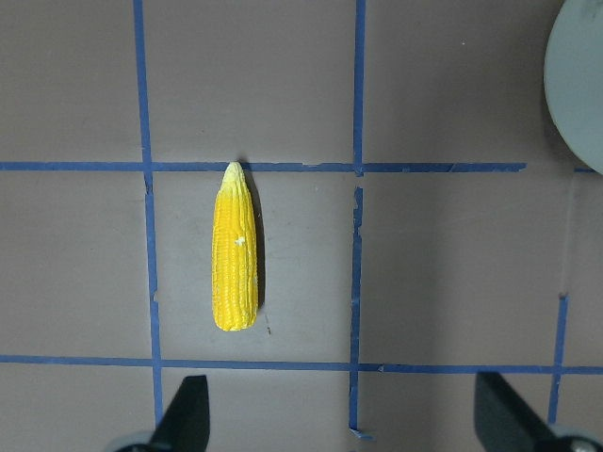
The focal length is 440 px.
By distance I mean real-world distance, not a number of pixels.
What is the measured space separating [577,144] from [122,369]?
1.880 feet

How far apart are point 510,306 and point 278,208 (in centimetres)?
29.2

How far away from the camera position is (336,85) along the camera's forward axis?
0.473m

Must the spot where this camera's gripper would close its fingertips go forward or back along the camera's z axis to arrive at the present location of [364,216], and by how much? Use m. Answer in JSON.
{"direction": "forward", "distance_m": 0.335}

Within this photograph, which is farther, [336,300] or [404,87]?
[336,300]

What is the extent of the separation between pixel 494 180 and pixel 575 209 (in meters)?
0.097

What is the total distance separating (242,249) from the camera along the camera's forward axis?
47.4cm

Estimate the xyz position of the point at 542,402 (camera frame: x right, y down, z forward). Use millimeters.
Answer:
(285, 214, 524)

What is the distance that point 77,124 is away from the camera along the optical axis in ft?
1.607

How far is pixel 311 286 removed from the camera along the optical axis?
0.512 metres

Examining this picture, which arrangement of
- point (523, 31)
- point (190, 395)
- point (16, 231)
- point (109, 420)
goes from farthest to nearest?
point (109, 420), point (16, 231), point (523, 31), point (190, 395)

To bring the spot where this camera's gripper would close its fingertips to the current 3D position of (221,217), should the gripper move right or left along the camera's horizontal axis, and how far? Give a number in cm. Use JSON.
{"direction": "left", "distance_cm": 10.3}

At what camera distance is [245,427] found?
1.788ft

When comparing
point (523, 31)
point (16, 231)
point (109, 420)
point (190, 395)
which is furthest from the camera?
point (109, 420)

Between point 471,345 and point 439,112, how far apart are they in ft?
0.895

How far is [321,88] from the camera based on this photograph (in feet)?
1.554

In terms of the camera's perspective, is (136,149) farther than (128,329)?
No

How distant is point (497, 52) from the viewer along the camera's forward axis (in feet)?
1.511

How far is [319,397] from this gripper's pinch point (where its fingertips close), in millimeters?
404

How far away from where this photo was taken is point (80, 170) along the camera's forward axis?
1.636ft

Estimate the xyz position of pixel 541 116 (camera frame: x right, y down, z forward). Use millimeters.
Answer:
(254, -118, 470)

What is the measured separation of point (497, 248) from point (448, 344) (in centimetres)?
12.6

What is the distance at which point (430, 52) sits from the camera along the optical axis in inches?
18.24

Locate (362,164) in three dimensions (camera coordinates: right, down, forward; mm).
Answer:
(63, -68, 486)

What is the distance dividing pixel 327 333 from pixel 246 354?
10.2 centimetres

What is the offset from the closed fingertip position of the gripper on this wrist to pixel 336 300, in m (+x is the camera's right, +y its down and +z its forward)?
(0.025, 0.031, 0.353)

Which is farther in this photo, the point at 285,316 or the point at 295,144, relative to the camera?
the point at 285,316
